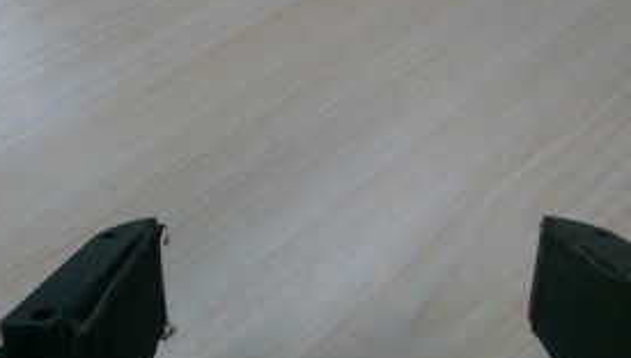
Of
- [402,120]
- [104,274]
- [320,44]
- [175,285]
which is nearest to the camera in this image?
[104,274]

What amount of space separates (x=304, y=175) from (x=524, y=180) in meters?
0.070

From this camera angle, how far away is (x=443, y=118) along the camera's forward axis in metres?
0.173

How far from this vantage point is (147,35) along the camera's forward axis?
0.629ft

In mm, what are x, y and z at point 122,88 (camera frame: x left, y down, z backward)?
(68, -32, -176)

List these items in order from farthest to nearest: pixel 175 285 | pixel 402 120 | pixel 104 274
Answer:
pixel 402 120
pixel 175 285
pixel 104 274

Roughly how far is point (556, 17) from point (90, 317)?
20.6 cm

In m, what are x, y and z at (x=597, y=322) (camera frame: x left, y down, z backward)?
(-0.045, 0.023, -0.078)

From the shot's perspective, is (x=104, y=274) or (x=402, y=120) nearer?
(x=104, y=274)

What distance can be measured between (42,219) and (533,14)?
19.5cm

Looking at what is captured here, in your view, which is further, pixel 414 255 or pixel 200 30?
pixel 200 30

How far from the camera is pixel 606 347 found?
0.075 m

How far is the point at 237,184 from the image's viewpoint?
0.155 meters

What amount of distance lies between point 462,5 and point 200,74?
10.9 centimetres

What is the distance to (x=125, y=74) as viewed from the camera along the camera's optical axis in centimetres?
18.0

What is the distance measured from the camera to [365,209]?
0.151 metres

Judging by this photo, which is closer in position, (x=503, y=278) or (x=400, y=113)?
(x=503, y=278)

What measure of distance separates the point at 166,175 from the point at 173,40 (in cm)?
6.3

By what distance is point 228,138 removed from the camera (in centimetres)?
16.5

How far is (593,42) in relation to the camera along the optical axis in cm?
19.7

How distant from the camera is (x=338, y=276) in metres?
0.138

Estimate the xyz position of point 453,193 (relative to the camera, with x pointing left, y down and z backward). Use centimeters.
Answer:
(-4.3, 0.5, -15.5)

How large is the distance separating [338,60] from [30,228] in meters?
0.117
